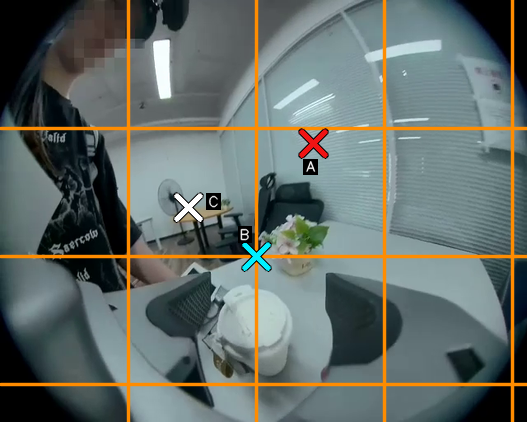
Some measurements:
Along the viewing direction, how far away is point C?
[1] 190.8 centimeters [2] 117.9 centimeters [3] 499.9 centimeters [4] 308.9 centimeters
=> [4]
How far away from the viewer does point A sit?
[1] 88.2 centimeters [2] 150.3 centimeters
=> [1]
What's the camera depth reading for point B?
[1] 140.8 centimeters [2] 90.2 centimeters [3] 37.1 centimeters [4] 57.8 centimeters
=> [4]
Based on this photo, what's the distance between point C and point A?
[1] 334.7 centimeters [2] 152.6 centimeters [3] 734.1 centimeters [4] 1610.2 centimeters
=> [1]
